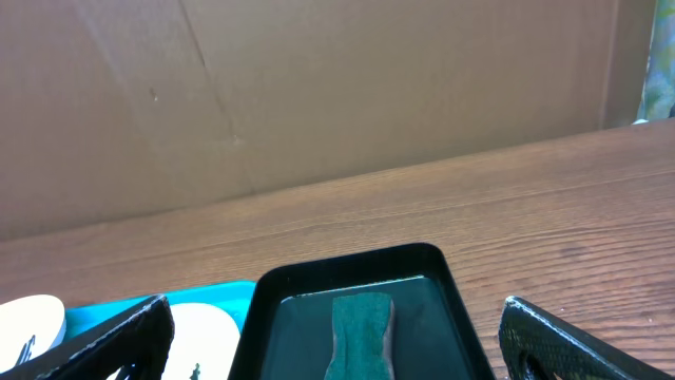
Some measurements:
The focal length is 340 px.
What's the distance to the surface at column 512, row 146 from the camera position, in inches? 23.6 in
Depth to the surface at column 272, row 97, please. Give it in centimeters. 57.0 cm
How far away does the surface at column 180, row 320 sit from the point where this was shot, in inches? 14.2 in
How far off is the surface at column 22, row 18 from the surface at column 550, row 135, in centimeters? 87.0 cm
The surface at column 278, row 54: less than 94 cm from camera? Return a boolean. true
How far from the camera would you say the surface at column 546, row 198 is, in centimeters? 43.6 cm
